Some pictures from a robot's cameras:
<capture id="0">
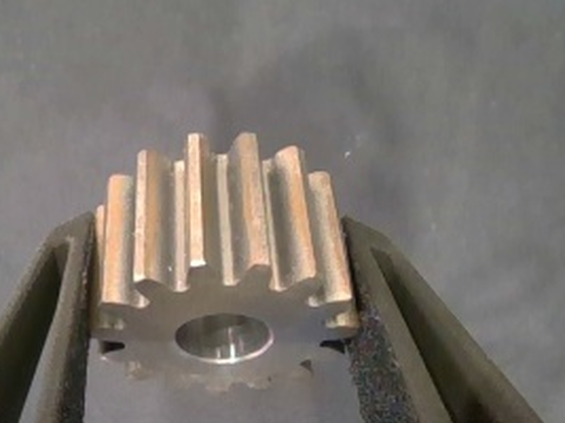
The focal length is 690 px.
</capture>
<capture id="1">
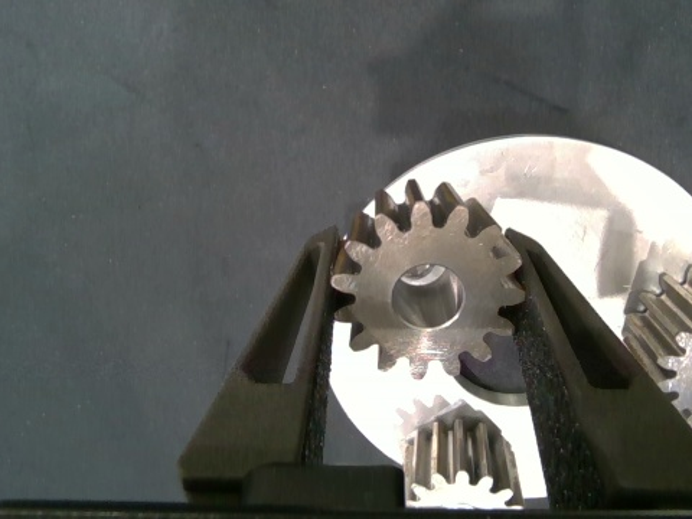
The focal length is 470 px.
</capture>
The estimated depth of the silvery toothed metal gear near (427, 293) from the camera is 11.2 centimeters.
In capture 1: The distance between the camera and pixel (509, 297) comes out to 10.1 centimeters.
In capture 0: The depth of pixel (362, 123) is 29.5 centimeters.
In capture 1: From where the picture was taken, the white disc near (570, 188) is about 13.3 centimeters away.
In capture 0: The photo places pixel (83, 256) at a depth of 10.3 centimeters.
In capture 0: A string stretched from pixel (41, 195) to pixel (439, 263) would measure 17.5 centimeters.
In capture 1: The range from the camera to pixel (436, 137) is 14.3 centimeters.
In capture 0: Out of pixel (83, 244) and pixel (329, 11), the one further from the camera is pixel (329, 11).
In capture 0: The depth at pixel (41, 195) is 29.3 centimeters.
